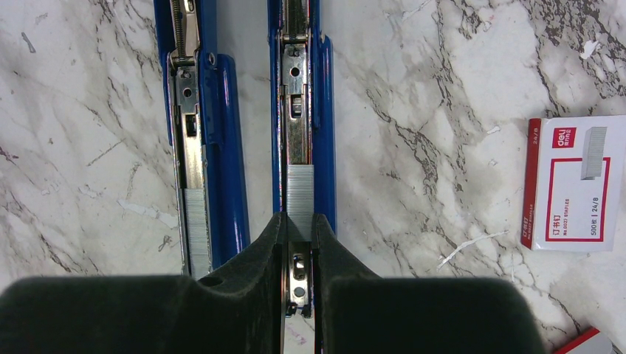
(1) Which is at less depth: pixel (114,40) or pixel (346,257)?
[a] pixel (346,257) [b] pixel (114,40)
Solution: [a]
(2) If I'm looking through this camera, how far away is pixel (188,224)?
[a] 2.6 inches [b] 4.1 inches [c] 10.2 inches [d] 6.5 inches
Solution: [d]
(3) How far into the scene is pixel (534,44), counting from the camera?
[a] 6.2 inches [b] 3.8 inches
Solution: [a]
